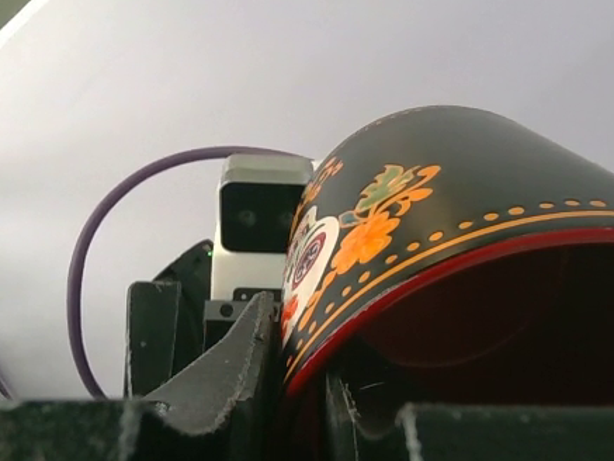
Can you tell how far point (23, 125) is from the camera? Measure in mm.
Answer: Approximately 708mm.
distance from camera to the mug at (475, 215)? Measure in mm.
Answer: I'd say 91mm.
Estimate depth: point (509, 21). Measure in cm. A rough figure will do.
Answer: The depth is 65cm.
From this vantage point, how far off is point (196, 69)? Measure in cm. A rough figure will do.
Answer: It's 68cm away.
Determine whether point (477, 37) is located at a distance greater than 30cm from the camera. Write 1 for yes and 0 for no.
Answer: 1
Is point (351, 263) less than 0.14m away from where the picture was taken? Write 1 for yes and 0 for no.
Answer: 1
